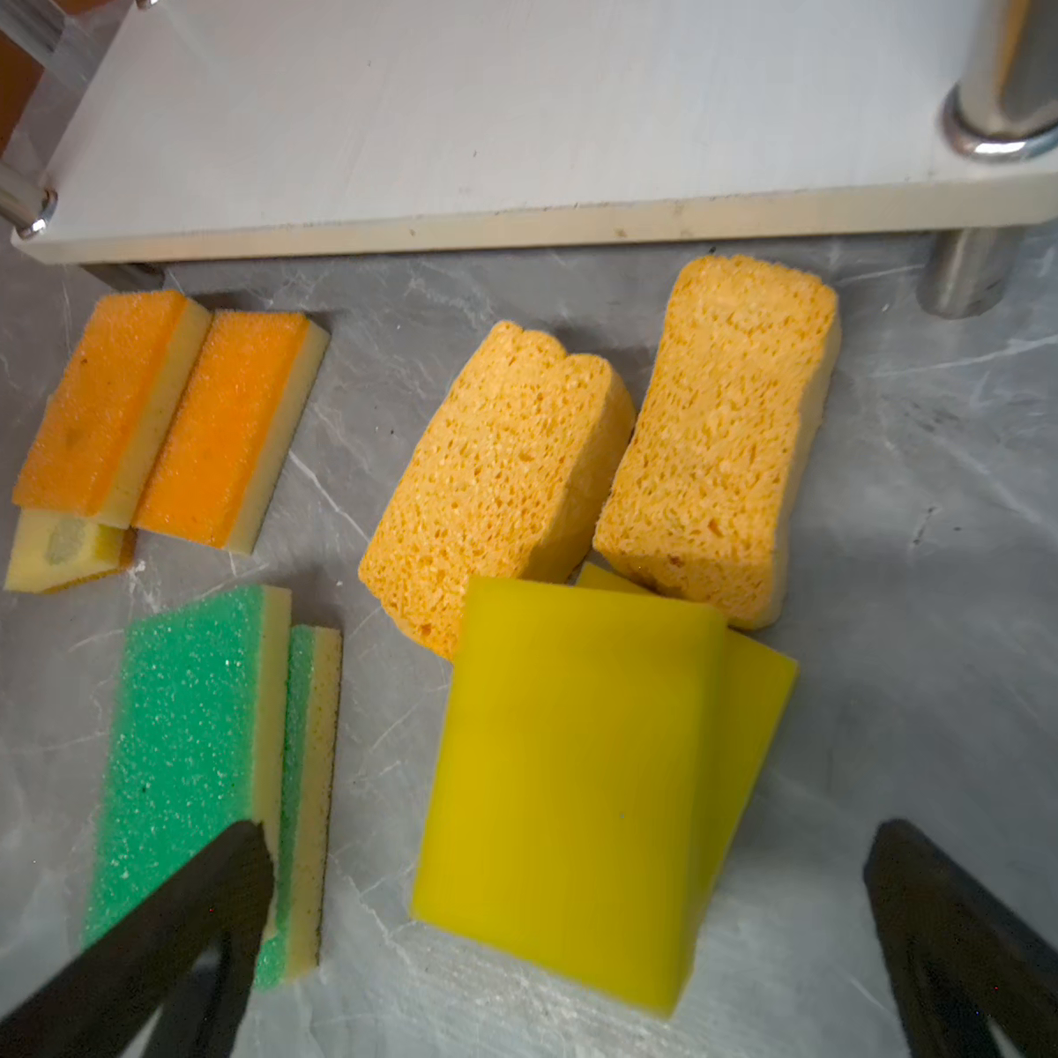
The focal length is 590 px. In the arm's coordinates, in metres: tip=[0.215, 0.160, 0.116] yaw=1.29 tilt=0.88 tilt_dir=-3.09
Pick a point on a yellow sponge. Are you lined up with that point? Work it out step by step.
Yellow sponge: at (563, 872)
Spot straight below the gripper: (652, 814)
Error right in the picture ≈ -0.022 m
Error up in the picture ≈ -0.013 m
Picture right, in the arm's axes = (cos(yaw), sin(yaw)) = (cos(1.29), sin(1.29)) = (0.277, 0.961)
Picture up, in the arm's axes = (-sin(yaw), cos(yaw)) = (-0.961, 0.277)
Move = error right × picture right + error up × picture up = -0.022 × (0.277, 0.961) + (-0.013) × (-0.961, 0.277) = (0.006, -0.025) m
Goal = tip + move = (0.215, 0.160) + (0.006, -0.025) = (0.221, 0.135) m
Distance to move = √(0.006² + (-0.025)²) = 0.026 m
Lined up (within 0.02 m)? 0.026 ≥ 0.02, so no
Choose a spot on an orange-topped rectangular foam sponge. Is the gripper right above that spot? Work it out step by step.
Orange-topped rectangular foam sponge: at (252, 376)
Spot straight below the gripper: (652, 814)
Error right in the picture ≈ -0.202 m
Error up in the picture ≈ 0.176 m
Picture right, in the arm's axes = (cos(yaw), sin(yaw)) = (cos(1.29), sin(1.29)) = (0.277, 0.961)
Picture up, in the arm's axes = (-sin(yaw), cos(yaw)) = (-0.961, 0.277)
Move = error right × picture right + error up × picture up = -0.202 × (0.277, 0.961) + 0.176 × (-0.961, 0.277) = (-0.225, -0.145) m
Goal = tip + move = (0.215, 0.160) + (-0.225, -0.145) = (-0.010, 0.015) m
Distance to move = √((-0.225)² + (-0.145)²) = 0.268 m
Lined up (within 0.02 m)? 0.268 ≥ 0.02, so no
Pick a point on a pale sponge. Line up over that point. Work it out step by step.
Pale sponge: at (493, 509)
Spot straight below the gripper: (652, 814)
Error right in the picture ≈ -0.057 m
Error up in the picture ≈ 0.087 m
Picture right, in the arm's axes = (cos(yaw), sin(yaw)) = (cos(1.29), sin(1.29)) = (0.277, 0.961)
Picture up, in the arm's axes = (-sin(yaw), cos(yaw)) = (-0.961, 0.277)
Move = error right × picture right + error up × picture up = -0.057 × (0.277, 0.961) + 0.087 × (-0.961, 0.277) = (-0.099, -0.031) m
Goal = tip + move = (0.215, 0.160) + (-0.099, -0.031) = (0.116, 0.129) m
Distance to move = √((-0.099)² + (-0.031)²) = 0.104 m
Lined up already (within 0.02 m)? 0.104 ≥ 0.02, so no
